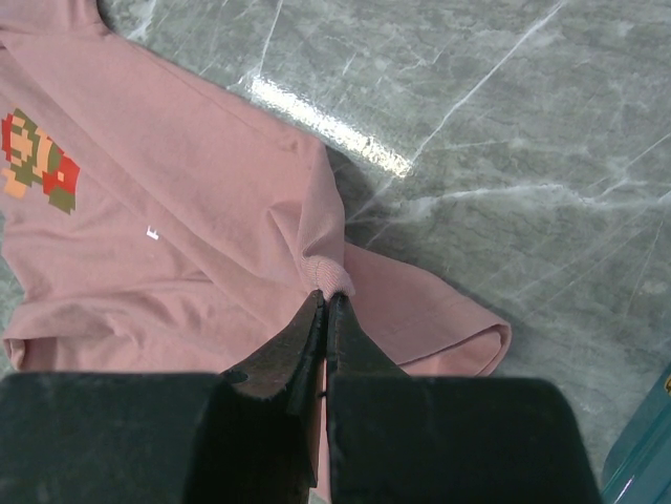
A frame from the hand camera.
Q: Work out how far the spot at <30, 447> is from the camera's viewpoint.
A: 1.2 in
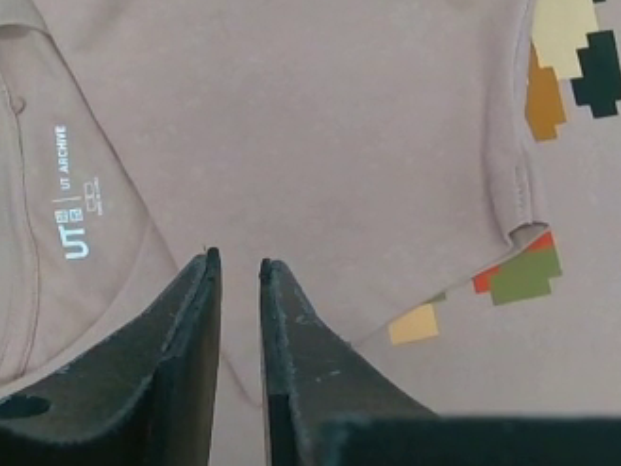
Q: Work out how far the spot at <257, 91> is from the camera's viewpoint.
A: 12.1 in
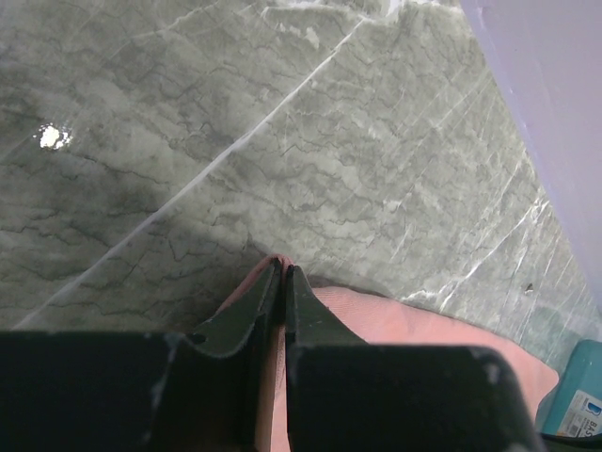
Q: Work out how far the spot at <486, 226> is from the camera's viewpoint.
A: 12.2 in
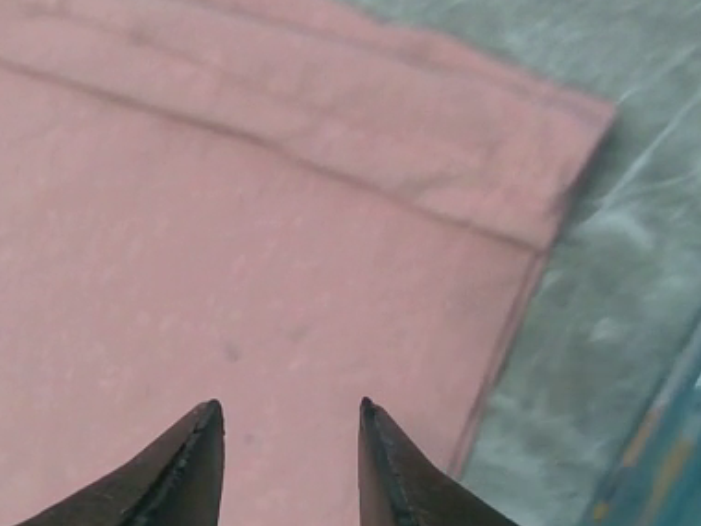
Q: Work out how far the spot at <268, 263> is from the camera's viewpoint.
A: 10.2 in
